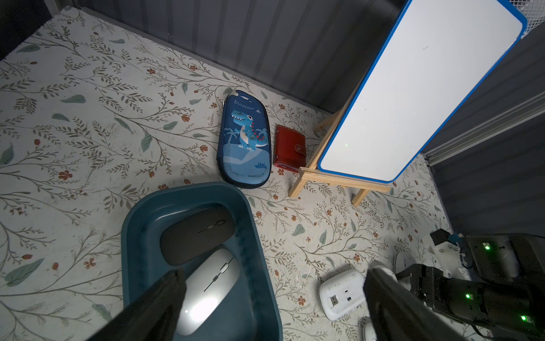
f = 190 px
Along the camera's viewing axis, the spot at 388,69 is 10.8 inches out.
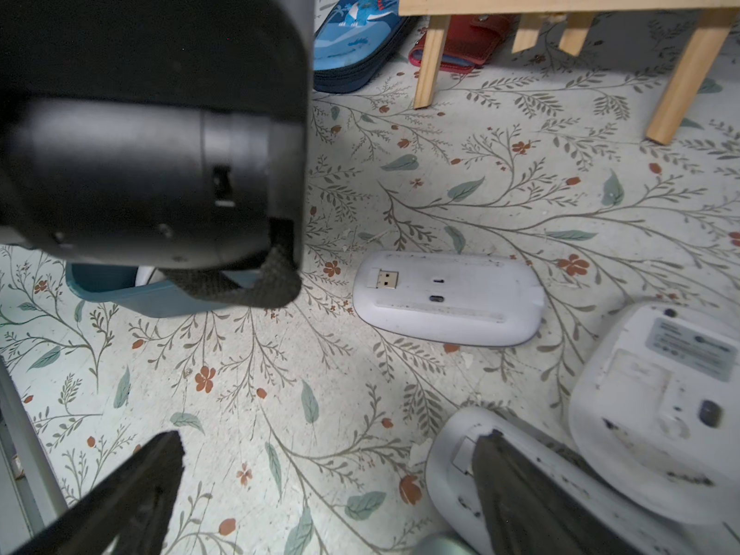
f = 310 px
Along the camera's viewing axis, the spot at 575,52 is 9.5 inches out.
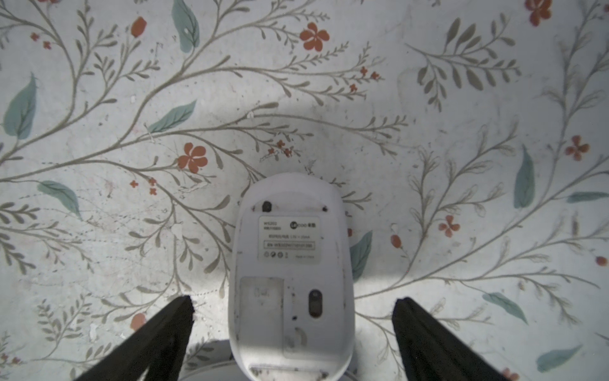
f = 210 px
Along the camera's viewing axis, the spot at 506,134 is 4.9 inches out.
